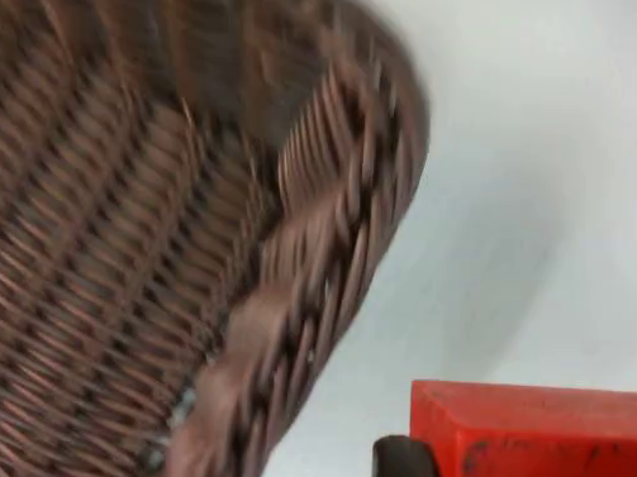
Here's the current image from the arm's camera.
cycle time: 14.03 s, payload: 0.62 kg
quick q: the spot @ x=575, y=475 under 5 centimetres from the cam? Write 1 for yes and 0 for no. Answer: 0
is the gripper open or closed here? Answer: Can't tell from this view
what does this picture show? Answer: A close-up of a brown woven basket on a pale surface, with part of a shiny red object at the lower right.
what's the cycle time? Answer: 14.03 s
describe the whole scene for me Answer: A dark brown woven basket fills the left side of the frame, with its thick braided rim curving down through the middle. A glossy red object with a small black part beside it pokes in at the bottom right. The surface behind them is plain and whitish, and much of the image is a bit blurry.
